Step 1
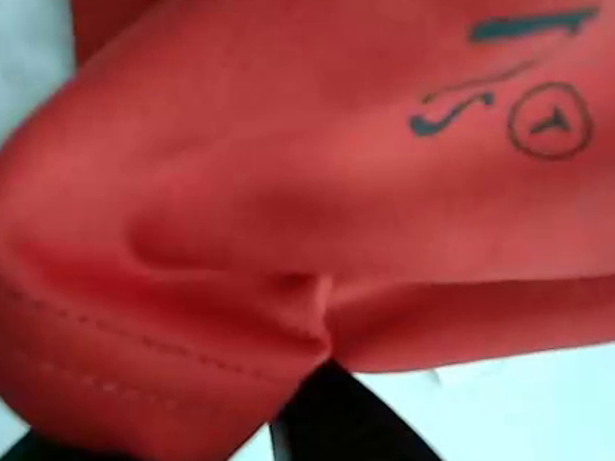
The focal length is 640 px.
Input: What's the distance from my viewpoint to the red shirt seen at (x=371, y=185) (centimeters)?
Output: 9.6
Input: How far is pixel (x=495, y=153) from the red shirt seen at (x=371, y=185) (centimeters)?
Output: 2.0
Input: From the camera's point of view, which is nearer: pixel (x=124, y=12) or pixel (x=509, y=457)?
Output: pixel (x=124, y=12)
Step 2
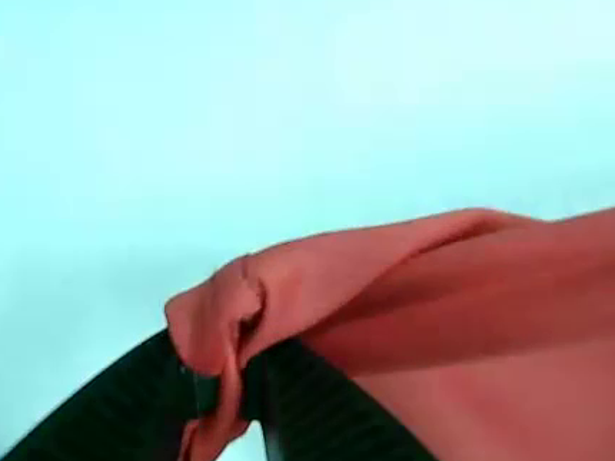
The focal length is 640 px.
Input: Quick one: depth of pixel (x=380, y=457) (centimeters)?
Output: 9.3
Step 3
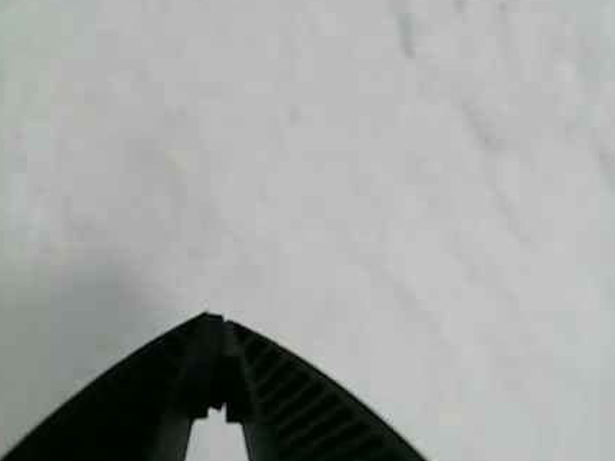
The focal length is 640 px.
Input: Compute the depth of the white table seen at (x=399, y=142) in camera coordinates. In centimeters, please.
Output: 17.5
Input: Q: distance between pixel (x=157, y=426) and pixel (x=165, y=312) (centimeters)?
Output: 6.4
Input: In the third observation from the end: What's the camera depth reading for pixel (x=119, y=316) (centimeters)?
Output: 8.7
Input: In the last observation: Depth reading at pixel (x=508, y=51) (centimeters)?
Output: 18.4
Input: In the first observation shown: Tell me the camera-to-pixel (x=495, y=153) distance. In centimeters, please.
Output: 10.0
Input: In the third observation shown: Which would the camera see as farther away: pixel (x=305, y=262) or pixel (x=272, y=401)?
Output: pixel (x=305, y=262)
